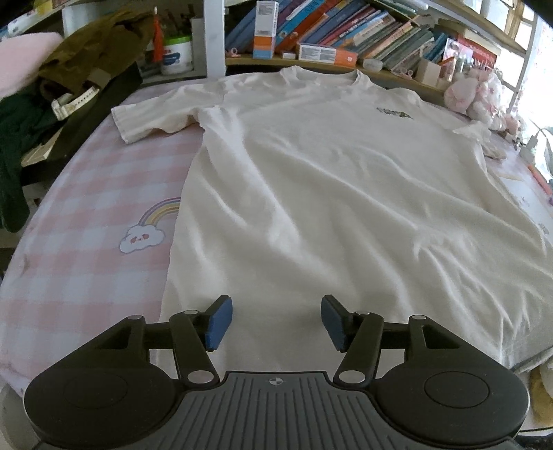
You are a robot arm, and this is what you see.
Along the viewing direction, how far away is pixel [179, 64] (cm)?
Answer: About 49.1 centimeters.
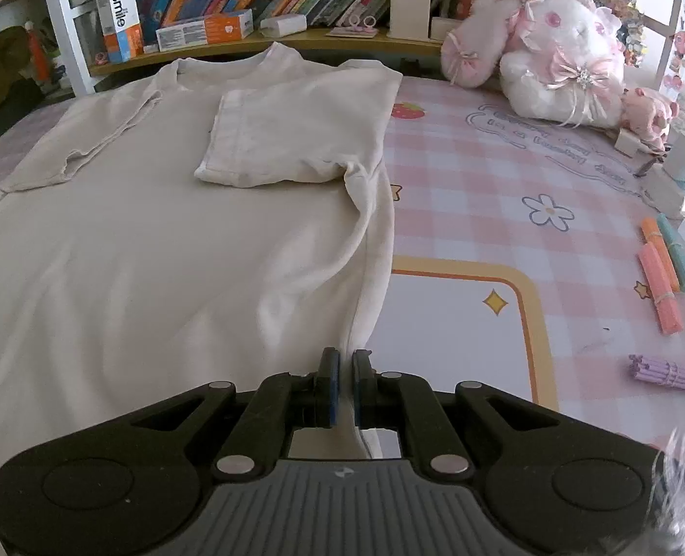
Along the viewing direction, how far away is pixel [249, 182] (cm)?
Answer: About 25.3 centimeters.
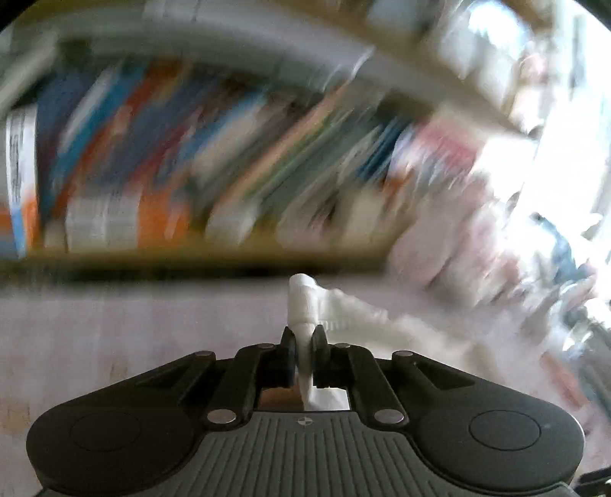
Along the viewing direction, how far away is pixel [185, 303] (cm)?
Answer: About 25.6 centimeters.
